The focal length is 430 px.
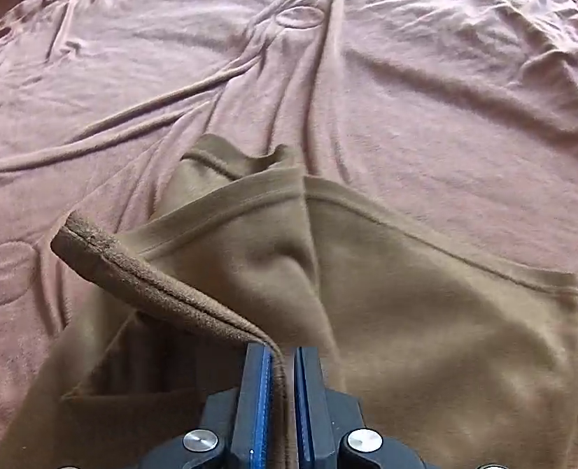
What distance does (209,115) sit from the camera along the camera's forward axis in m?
0.342

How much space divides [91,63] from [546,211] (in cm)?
44.3

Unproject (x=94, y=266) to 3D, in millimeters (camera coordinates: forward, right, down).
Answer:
(153, -72, 11)

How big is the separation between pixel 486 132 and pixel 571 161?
3.02 inches

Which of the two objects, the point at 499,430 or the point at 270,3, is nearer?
the point at 499,430

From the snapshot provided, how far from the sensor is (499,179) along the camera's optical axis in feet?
0.960

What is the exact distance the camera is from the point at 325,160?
0.300m

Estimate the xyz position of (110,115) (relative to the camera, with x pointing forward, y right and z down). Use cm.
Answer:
(34.7, -15.1, -10.2)

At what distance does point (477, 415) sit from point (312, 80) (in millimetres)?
289

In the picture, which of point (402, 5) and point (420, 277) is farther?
point (402, 5)

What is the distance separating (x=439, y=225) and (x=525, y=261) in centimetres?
6.1

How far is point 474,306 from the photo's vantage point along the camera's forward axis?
20.2cm

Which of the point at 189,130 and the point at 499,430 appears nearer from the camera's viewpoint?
the point at 499,430

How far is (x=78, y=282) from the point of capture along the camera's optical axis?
0.259 meters

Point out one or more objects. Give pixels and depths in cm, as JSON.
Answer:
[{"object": "small brown garment", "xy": [432, 329], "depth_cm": 19.7}, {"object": "bed", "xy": [215, 22], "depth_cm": 43.8}]

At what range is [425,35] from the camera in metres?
0.397

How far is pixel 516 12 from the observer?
0.406 m

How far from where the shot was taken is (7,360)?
0.738 feet
